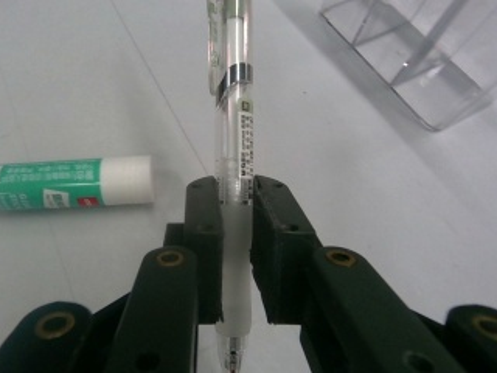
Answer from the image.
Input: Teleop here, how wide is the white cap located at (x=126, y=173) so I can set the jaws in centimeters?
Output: 2.5
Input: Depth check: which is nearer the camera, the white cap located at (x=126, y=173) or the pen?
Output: pen
